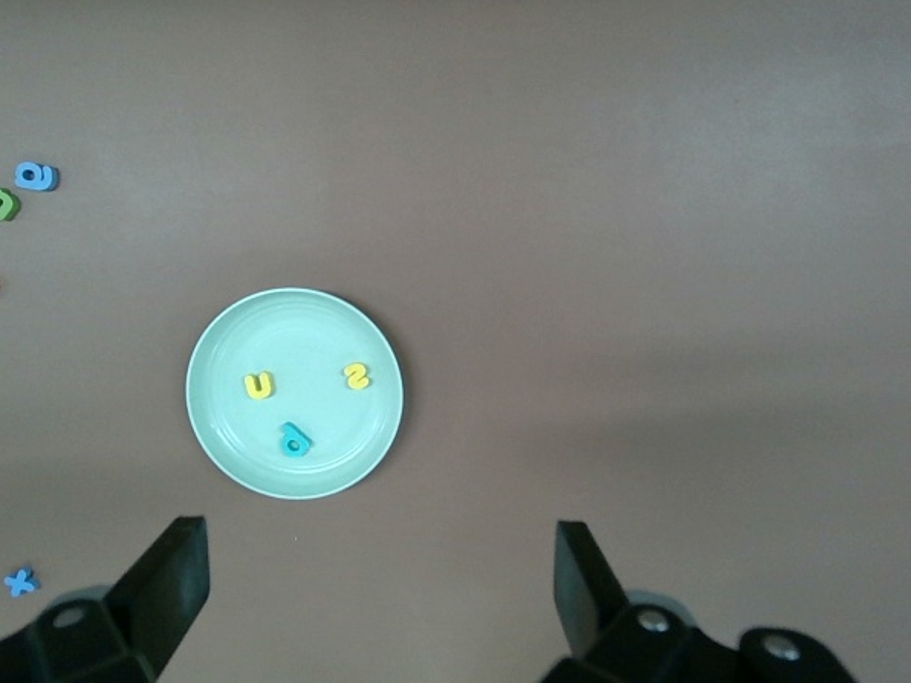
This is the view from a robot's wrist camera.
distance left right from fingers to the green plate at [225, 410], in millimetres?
left: 176
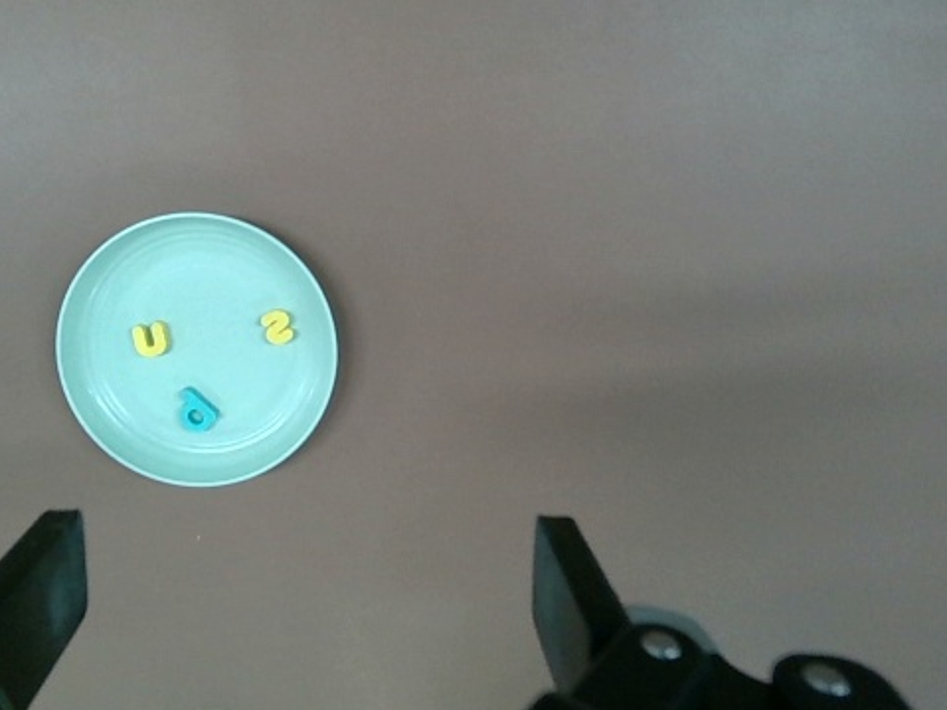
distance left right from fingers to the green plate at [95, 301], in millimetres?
left: 180
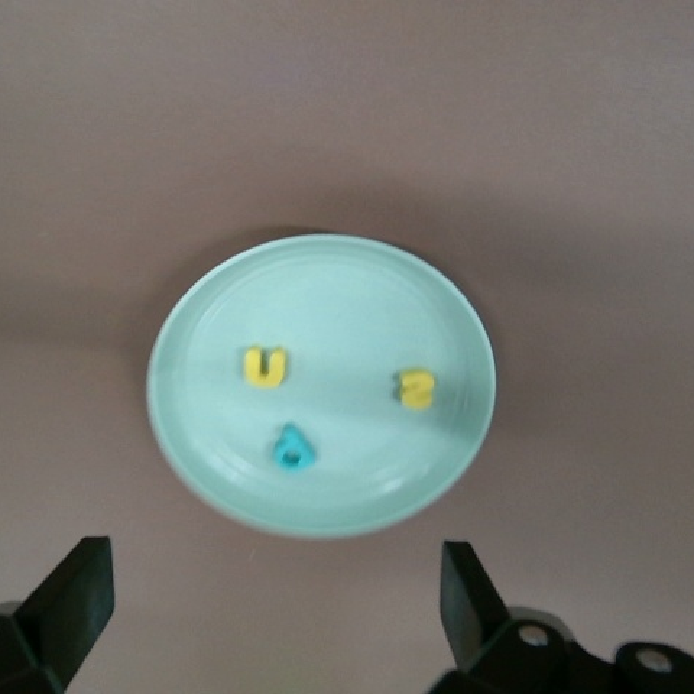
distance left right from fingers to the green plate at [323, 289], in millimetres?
right: 15
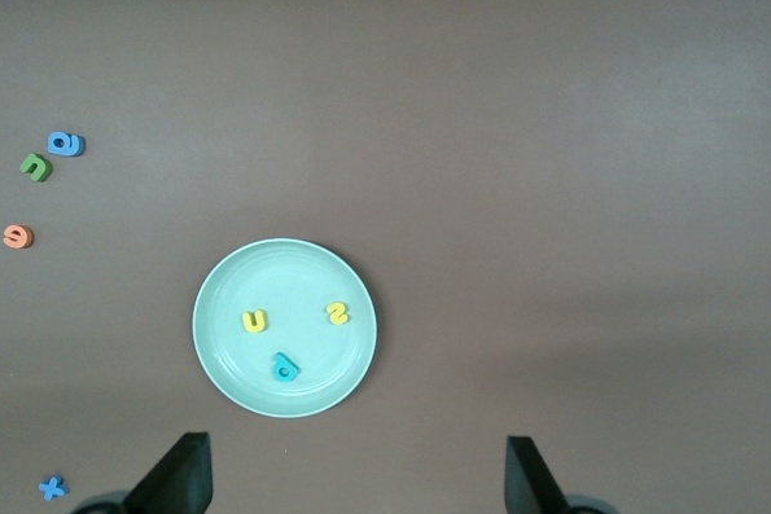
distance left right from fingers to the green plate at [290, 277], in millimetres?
left: 101
